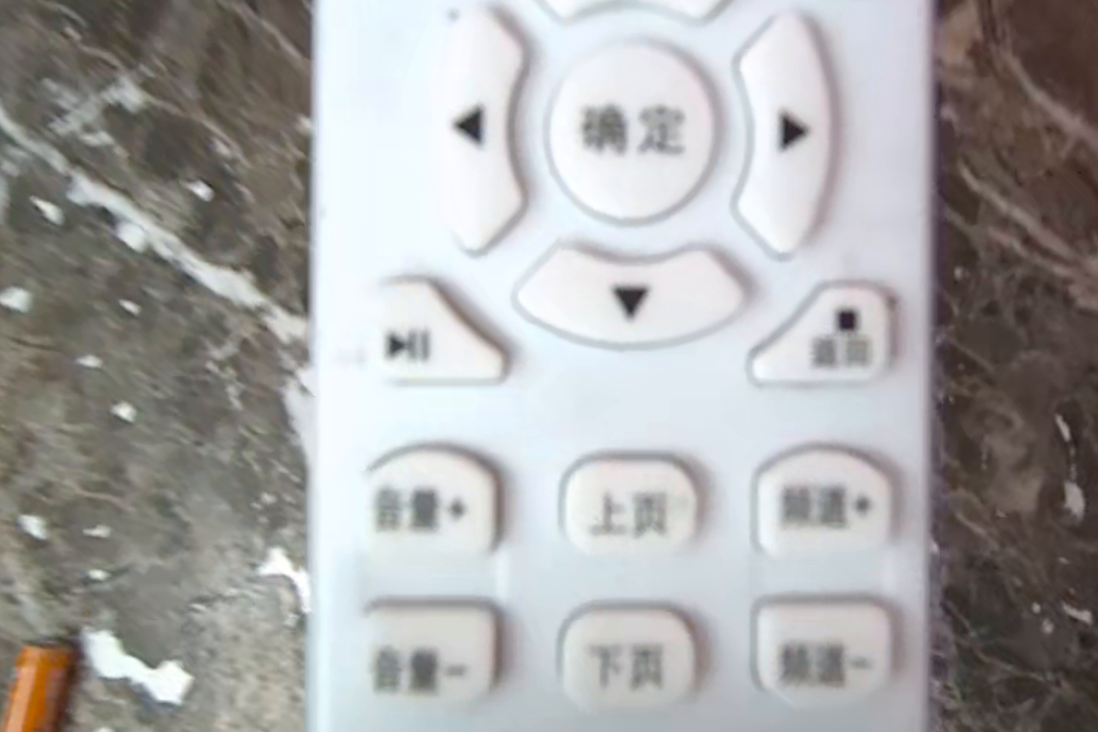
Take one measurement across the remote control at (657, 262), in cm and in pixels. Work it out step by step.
Physical size ≈ 4.6 cm
Edges: (314, 260), (931, 264)
Size in pixels = √((931 − 314)² + (264 − 260)²) = 617 px
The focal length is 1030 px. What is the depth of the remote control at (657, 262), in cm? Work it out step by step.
Distance = focal length × physical size ÷ size in pixels = 1030 × 4.6 ÷ 617 = 7.7 cm
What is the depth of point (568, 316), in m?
0.076
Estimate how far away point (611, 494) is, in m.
0.076
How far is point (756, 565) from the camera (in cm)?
7.7
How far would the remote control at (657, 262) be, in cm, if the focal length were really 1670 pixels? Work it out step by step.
Distance = focal length × physical size ÷ size in pixels = 1670 × 4.6 ÷ 617 = 12.5 cm
